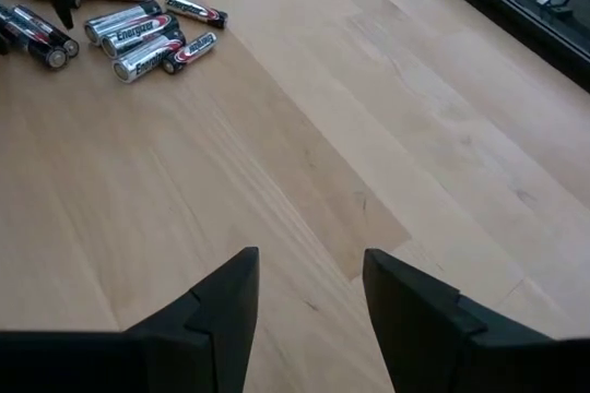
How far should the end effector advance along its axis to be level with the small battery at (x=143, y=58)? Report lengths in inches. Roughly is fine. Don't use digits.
Five inches.
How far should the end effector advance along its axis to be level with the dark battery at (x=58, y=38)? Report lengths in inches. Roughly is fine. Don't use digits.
Five inches.
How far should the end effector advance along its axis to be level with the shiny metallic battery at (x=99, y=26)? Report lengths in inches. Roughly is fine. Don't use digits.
Five inches.
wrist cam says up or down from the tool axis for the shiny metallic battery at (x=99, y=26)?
Up.
